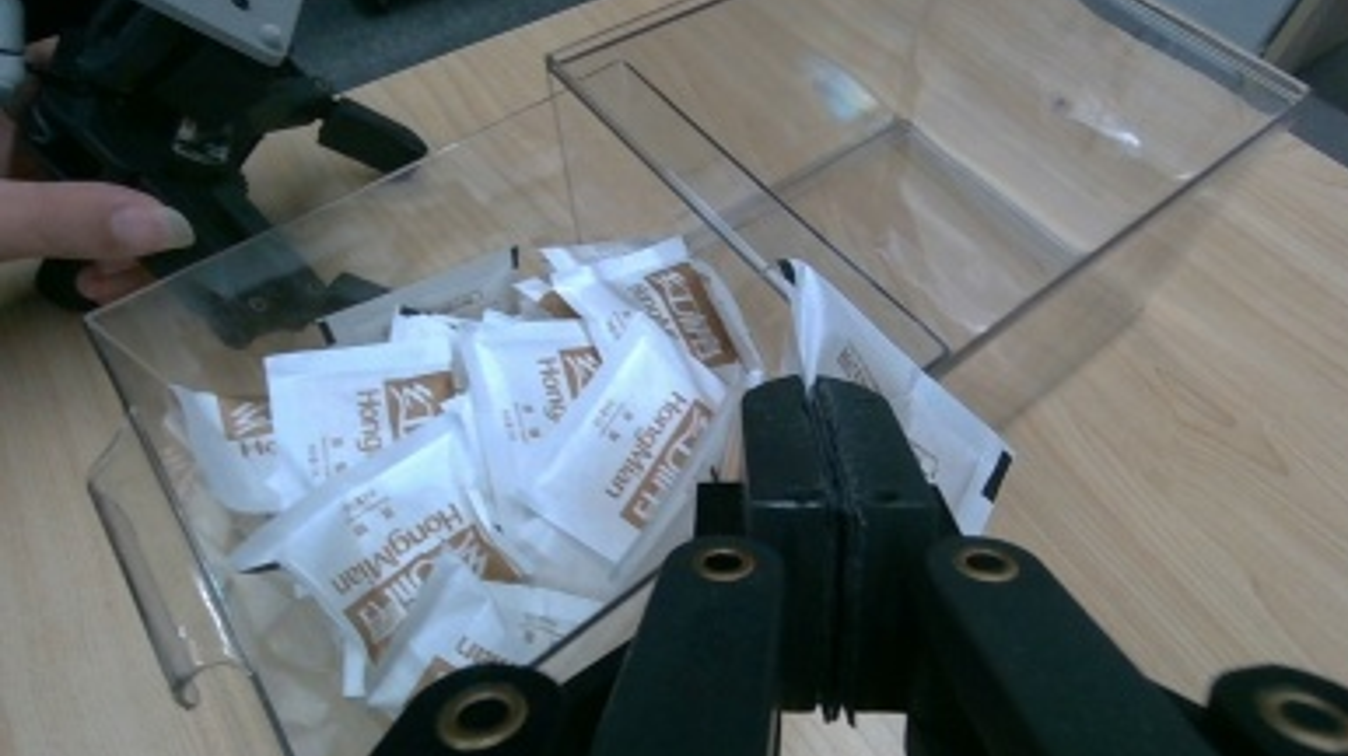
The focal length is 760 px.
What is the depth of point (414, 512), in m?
0.196
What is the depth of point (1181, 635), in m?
0.258
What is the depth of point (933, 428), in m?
0.138
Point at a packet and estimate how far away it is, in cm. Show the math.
Pixel: (849, 351)
Opposite edges: (793, 305), (993, 496)
Apparent span = √((993 - 793)² + (496 - 305)²) = 277 px
Physical span ≈ 5.2 cm
Distance = focal length · physical span / apparent span = 760 · 5.2 / 277 = 14.3 cm
